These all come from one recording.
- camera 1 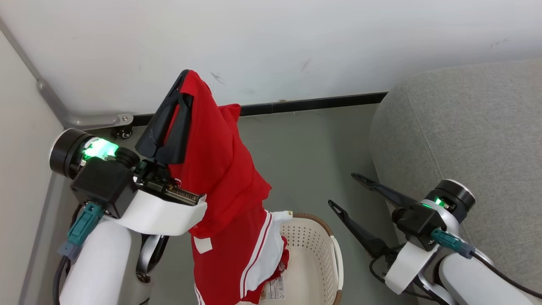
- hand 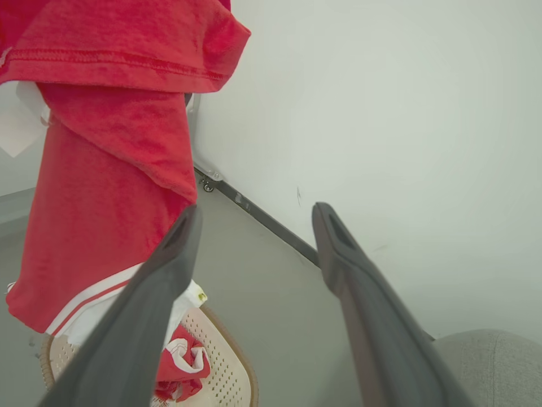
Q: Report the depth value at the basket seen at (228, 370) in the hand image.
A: 455mm.
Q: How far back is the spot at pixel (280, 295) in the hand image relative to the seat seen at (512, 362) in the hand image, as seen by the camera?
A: 426mm.
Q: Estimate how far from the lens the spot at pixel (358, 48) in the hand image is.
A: 669mm.
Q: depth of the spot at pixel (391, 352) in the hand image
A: 62mm.
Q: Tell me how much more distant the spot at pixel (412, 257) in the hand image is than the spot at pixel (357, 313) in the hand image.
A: 647mm.
